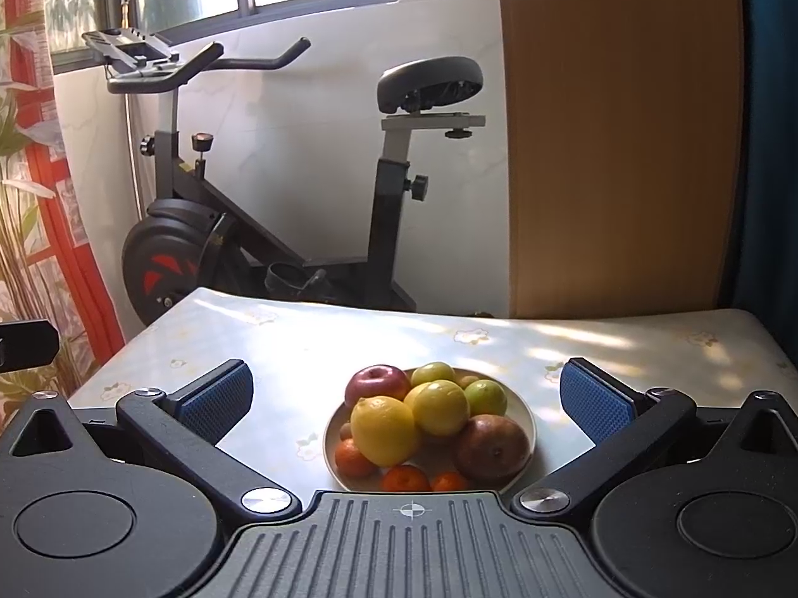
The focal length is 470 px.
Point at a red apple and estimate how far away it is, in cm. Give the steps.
Location: (373, 381)
Endpoints: (345, 388), (408, 380)
Size in pixels = sqrt((408 - 345)^2 + (388 - 380)^2) = 64 px
Physical size ≈ 6.0 cm
Distance = focal length * physical size / size in pixels = 470 * 6.0 / 64 = 44.1 cm
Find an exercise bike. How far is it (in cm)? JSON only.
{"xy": [194, 238], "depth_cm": 109.2}
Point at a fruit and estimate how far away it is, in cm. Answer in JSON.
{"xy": [384, 429], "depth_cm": 36.2}
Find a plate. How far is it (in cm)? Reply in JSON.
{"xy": [433, 461], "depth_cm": 37.5}
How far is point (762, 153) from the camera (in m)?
0.471
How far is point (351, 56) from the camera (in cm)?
113.7
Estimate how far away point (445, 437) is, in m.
0.365
